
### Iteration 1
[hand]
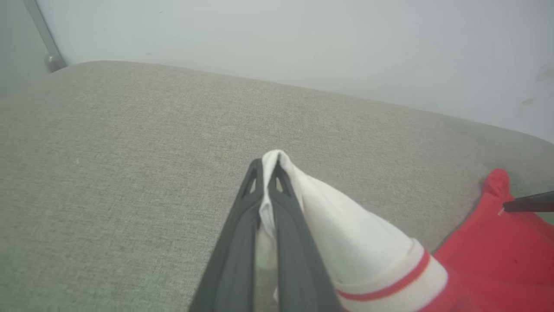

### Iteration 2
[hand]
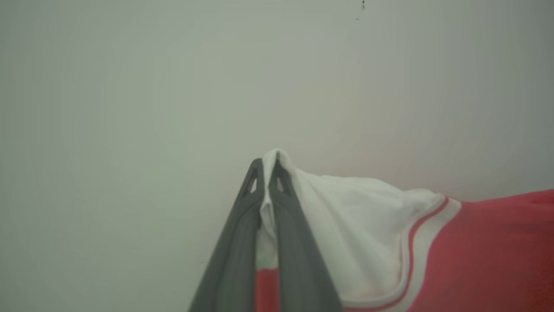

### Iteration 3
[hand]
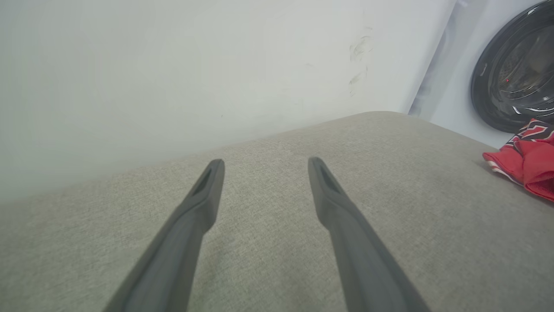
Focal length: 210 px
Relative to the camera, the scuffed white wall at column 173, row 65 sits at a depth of 36.5cm.
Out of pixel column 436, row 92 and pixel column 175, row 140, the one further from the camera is pixel column 436, row 92.
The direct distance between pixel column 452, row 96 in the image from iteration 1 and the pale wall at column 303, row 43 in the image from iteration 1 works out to 46.5cm.
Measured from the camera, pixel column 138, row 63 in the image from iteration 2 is 23.6cm away.
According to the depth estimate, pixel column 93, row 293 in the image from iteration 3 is 11.7cm from the camera.
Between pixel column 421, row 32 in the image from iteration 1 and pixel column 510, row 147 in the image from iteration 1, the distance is 31.9cm.
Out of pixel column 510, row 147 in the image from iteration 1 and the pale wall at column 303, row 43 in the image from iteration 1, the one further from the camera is the pale wall at column 303, row 43 in the image from iteration 1.
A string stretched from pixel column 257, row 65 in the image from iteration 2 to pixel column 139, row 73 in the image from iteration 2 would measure 13.4cm.
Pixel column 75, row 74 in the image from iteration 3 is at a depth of 29.7cm.
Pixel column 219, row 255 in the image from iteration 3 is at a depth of 14.5cm.
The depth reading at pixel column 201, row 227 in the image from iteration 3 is 7.6cm.
